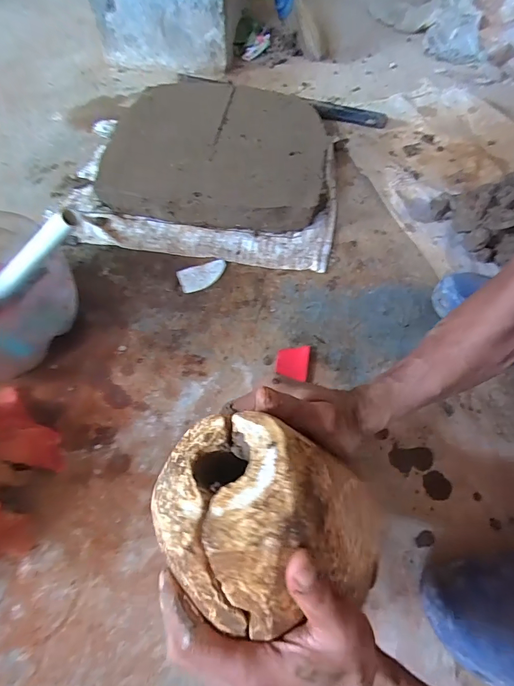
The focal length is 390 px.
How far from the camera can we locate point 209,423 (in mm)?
285

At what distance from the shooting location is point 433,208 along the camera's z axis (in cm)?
72.4

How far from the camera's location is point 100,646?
0.40 meters

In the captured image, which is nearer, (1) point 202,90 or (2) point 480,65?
(1) point 202,90

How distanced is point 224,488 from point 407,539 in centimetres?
30.0

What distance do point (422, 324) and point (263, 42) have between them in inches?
39.68

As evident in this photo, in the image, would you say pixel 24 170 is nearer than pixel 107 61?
Yes

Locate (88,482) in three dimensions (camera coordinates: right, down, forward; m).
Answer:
(-0.201, 0.164, 0.475)

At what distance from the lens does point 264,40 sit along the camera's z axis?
3.558ft

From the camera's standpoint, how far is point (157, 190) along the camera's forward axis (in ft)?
2.15

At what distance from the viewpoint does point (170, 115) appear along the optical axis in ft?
2.49

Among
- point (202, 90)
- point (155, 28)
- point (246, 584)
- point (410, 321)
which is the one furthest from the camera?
point (155, 28)

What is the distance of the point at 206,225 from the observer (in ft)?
2.29

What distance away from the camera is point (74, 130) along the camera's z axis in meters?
0.90

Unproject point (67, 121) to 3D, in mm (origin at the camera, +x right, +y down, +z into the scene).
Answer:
(-466, -547, 927)

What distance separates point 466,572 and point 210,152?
2.388ft

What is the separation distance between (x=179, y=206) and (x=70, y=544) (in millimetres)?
514

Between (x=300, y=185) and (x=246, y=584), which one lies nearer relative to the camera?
(x=246, y=584)

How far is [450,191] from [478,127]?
29.4 centimetres

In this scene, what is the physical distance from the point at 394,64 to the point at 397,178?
0.55 m

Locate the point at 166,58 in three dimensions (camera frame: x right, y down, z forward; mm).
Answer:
(-256, -804, 1049)

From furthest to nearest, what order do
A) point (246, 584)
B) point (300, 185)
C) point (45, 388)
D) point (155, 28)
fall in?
point (155, 28) > point (300, 185) > point (45, 388) > point (246, 584)

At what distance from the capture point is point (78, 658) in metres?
0.39
